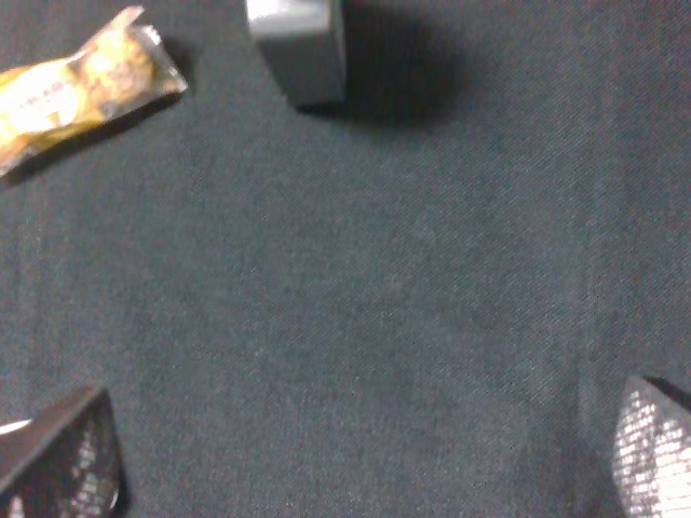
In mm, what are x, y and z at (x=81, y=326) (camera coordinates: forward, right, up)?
(369, -147, -35)

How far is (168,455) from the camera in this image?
0.360 meters

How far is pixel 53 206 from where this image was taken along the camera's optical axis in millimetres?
375

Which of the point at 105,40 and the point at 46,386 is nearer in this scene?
the point at 105,40

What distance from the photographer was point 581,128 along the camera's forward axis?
1.168 feet

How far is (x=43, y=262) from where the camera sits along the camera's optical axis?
37.3 cm

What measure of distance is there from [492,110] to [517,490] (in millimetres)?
205

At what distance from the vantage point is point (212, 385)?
1.185ft

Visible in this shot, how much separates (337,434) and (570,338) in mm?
135

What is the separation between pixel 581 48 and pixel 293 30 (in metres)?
0.175

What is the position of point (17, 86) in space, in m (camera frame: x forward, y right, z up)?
(0.340, -0.168, 0.091)

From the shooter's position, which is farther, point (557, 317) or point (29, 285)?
point (29, 285)

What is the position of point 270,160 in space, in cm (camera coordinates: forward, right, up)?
(36.8, -4.1, 5.9)

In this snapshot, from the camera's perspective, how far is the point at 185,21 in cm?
37.7

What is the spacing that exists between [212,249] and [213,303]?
0.030 m

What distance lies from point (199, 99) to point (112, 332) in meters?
0.141

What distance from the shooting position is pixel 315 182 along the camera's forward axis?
365 millimetres

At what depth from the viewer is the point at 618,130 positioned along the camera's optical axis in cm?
35.4

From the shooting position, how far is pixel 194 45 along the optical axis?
1.233ft

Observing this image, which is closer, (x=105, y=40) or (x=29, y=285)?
(x=105, y=40)

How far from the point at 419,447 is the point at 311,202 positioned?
5.75 inches
